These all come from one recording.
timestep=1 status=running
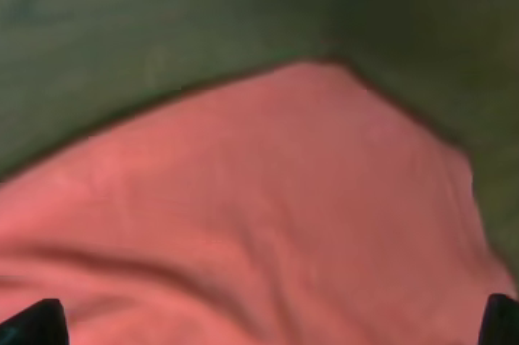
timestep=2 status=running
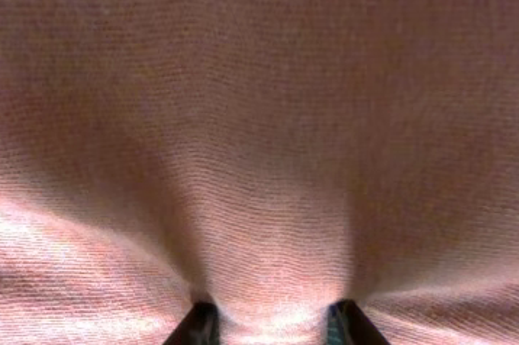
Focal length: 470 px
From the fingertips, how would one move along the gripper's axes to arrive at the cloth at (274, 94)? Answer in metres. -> 0.001 to the right, 0.053 up and 0.009 back
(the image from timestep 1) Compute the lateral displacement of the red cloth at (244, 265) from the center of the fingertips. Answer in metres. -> 0.017 to the left
